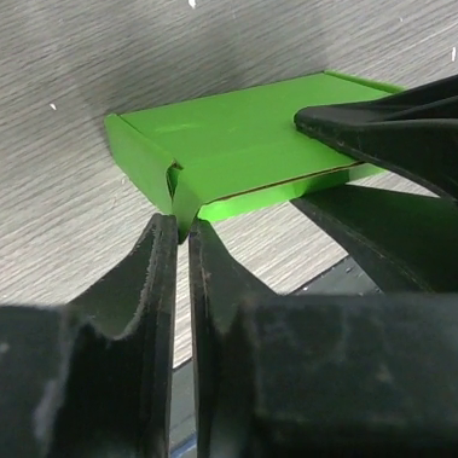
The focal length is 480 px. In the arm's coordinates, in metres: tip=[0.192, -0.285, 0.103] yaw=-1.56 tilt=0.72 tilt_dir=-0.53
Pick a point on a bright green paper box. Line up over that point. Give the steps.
Bright green paper box: at (213, 158)
Going straight down, the gripper lands at: (146, 197)
Offset right in the picture ≈ 0.017 m
Offset up in the picture ≈ 0.017 m
Picture right, in the arm's axes = (cos(yaw), sin(yaw)) = (cos(-1.56), sin(-1.56)) = (0.011, -1.000)
Picture up, in the arm's axes = (-sin(yaw), cos(yaw)) = (1.000, 0.011)
Move = offset right · picture right + offset up · picture up = 0.017 · (0.011, -1.000) + 0.017 · (1.000, 0.011) = (0.017, -0.017) m
New position = tip + move = (0.192, -0.285) + (0.017, -0.017) = (0.209, -0.302) m
Length of the move = √(0.017² + (-0.017)²) = 0.024 m
Lined up to begin with (within 0.02 m)? 0.024 ≥ 0.02, so no
